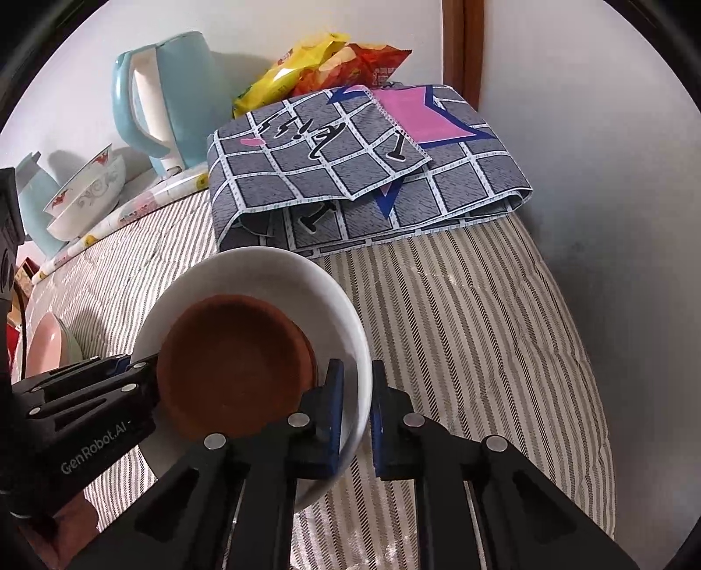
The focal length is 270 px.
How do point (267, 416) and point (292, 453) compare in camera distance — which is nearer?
point (292, 453)

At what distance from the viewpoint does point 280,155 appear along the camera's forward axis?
0.201m

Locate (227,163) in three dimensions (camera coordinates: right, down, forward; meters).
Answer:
(-0.102, -0.107, 0.177)

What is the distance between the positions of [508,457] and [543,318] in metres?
0.137

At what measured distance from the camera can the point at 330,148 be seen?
20.7 cm

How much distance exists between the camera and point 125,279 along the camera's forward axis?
21.6 cm

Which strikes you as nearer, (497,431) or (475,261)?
(497,431)

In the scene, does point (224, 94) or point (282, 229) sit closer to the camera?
point (282, 229)

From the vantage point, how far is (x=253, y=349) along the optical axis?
11.7cm

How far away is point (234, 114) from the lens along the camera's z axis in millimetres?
273

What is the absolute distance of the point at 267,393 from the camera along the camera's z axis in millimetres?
112

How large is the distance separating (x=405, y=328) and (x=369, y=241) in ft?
0.240

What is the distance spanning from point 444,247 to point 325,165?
0.116 m

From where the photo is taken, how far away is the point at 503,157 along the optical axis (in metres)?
0.174

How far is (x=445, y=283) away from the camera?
17.8cm

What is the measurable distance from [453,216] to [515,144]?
0.266m

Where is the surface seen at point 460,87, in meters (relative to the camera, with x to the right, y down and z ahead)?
(0.186, -0.375, 0.343)

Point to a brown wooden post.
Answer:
(467, 48)
